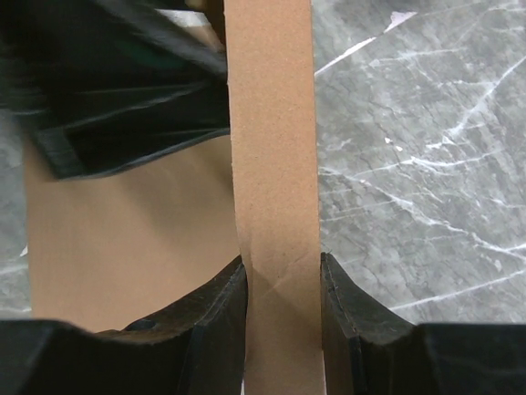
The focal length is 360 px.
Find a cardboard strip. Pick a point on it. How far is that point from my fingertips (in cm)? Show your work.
Where the fingertips would meet: at (285, 261), depth ~ 14.9 cm
Cardboard strip: at (268, 31), depth ~ 12.1 cm
Ahead = object depth - fingertip depth = 12.1 - 14.9 = -2.8 cm
Right of the fingertips ~ -0.5 cm
Down from the fingertips ~ -8.1 cm
Distance = sqrt(ahead**2 + right**2 + down**2) = sqrt((-2.8)**2 + (-0.5)**2 + (-8.1)**2) = 8.6 cm
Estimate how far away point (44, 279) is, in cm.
23.9
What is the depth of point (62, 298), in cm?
24.0
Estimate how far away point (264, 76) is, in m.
0.121
